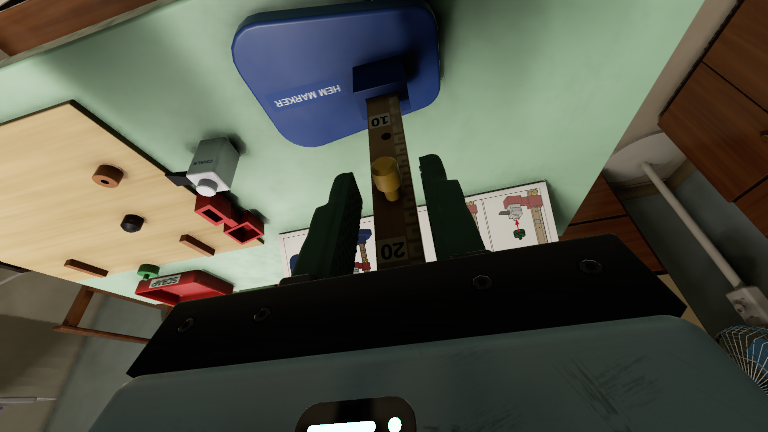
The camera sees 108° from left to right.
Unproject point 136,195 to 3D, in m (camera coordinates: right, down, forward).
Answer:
(-0.313, -0.026, 0.355)

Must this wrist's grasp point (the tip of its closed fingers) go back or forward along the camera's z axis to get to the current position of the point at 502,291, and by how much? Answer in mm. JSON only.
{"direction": "back", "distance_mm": 96}

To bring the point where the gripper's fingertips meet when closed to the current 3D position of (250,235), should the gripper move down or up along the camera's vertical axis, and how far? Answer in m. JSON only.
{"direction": "down", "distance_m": 0.049}

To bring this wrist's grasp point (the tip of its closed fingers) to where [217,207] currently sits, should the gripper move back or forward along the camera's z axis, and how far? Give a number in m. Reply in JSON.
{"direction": "forward", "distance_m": 0.205}

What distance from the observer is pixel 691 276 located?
1466 mm

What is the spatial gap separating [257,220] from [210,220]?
0.227 feet

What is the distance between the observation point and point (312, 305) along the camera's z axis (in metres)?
0.065

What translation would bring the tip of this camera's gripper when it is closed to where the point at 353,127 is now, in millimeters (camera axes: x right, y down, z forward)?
(-33, -68, 125)

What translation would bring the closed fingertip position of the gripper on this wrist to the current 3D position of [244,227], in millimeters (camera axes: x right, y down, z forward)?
(-216, 37, 278)

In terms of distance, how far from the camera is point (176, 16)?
0.206m

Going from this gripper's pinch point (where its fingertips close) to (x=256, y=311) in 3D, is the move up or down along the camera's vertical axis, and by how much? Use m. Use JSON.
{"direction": "down", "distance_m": 0.042}

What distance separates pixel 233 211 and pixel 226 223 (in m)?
0.019

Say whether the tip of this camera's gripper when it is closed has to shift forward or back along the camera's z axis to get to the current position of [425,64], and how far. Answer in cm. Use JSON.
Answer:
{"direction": "forward", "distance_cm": 7.8}

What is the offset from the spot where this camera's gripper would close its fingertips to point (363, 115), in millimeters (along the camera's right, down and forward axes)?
(-19, -61, 73)

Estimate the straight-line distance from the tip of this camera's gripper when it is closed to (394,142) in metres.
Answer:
0.042

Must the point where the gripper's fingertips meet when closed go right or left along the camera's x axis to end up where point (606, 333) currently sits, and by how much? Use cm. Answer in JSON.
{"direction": "right", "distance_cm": 3.2}

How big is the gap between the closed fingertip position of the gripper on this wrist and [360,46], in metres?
0.128

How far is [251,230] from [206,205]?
0.317ft

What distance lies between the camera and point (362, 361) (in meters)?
0.051

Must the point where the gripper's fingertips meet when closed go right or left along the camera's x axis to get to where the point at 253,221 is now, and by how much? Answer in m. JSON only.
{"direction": "left", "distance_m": 0.194}
